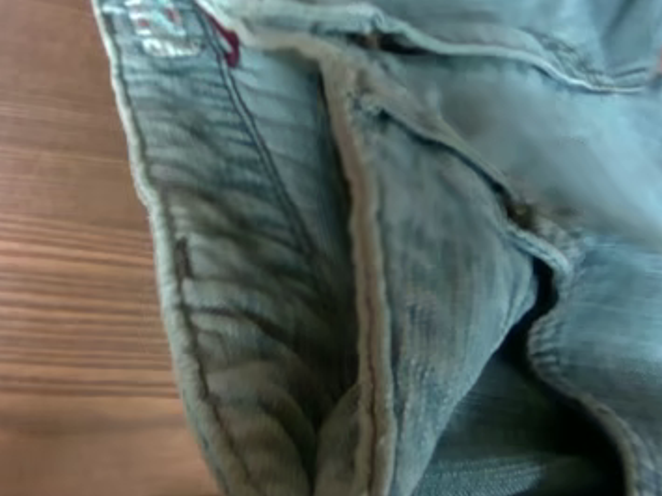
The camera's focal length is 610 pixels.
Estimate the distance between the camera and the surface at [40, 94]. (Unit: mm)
263
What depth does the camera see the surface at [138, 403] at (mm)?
379
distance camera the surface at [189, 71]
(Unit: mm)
247
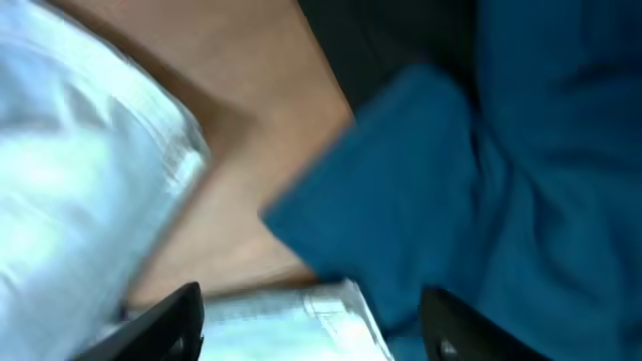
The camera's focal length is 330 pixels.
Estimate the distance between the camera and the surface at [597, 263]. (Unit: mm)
231
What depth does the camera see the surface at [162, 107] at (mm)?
234
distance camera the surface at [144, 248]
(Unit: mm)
285
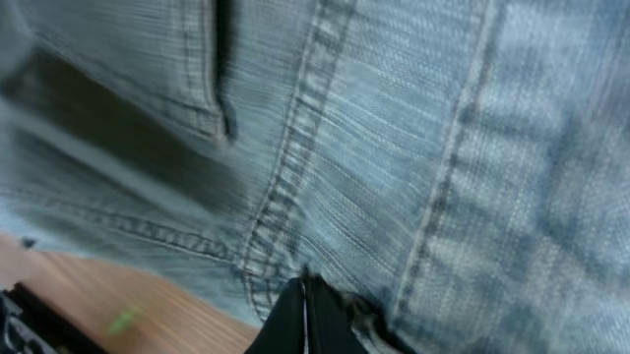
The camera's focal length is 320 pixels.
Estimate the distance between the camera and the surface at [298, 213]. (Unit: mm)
132
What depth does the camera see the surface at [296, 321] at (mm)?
67
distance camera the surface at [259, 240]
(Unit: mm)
147
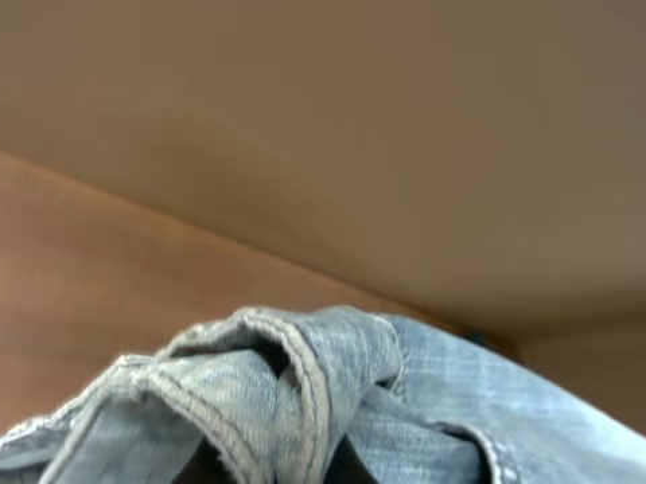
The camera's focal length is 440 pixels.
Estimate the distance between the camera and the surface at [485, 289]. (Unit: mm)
825
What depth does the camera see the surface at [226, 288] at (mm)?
636
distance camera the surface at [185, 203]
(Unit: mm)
600
